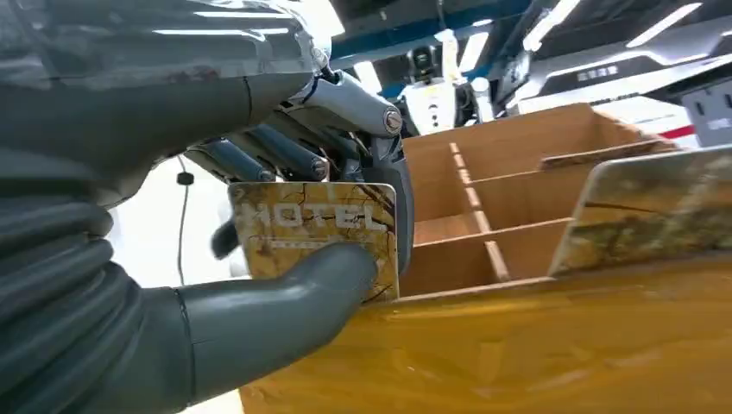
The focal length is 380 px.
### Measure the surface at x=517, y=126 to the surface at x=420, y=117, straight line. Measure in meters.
About 1.835m

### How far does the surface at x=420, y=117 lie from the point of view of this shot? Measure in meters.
About 2.052m

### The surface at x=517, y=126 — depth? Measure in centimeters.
About 27.9cm

